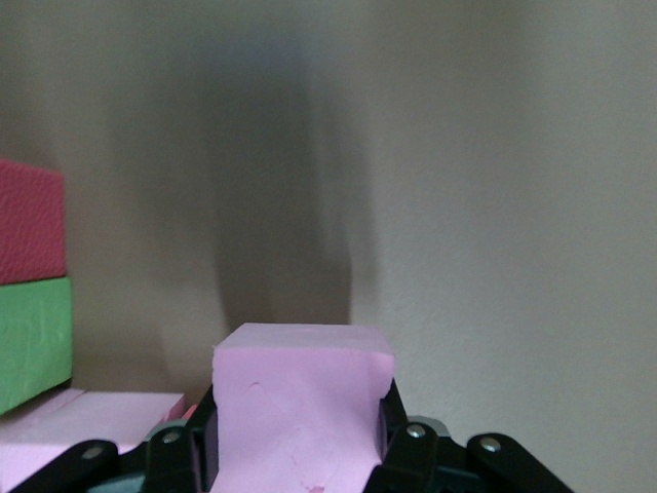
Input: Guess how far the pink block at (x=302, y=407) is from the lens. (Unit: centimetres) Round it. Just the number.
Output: 13
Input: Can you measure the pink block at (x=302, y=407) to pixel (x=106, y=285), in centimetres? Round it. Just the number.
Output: 16
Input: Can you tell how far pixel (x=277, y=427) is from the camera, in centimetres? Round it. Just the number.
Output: 13
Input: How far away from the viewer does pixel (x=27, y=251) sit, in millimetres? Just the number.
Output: 202
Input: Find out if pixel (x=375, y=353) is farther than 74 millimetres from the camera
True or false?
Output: True
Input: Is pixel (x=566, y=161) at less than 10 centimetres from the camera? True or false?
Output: False
